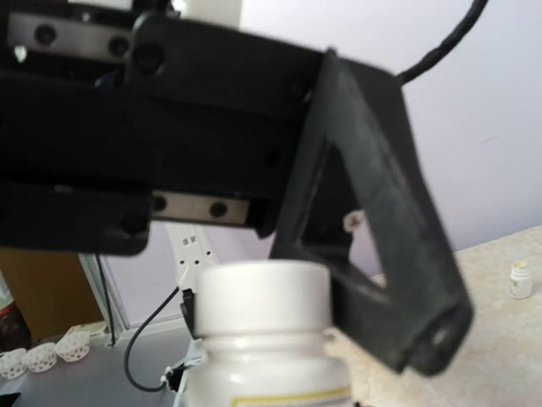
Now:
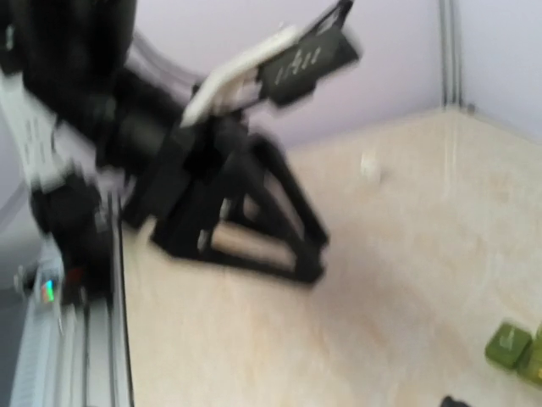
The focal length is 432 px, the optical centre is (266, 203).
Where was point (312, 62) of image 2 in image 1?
moved
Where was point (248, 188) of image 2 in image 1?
moved
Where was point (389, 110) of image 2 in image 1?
[537, 215]
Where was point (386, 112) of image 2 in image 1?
[533, 217]
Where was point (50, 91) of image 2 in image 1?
moved
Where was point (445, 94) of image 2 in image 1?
out of view
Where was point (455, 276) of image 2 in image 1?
out of view
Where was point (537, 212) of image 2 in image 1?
out of view
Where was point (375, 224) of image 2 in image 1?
[527, 344]
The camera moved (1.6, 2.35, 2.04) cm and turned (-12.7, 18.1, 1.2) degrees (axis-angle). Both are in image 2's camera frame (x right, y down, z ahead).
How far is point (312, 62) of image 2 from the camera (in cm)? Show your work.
Same point in image 1: it moved, so can't triangulate
Depth by eye ~ 20.4 cm
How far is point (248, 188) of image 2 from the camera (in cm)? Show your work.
Same point in image 1: it moved, so can't triangulate
Depth by eye ~ 20.0 cm
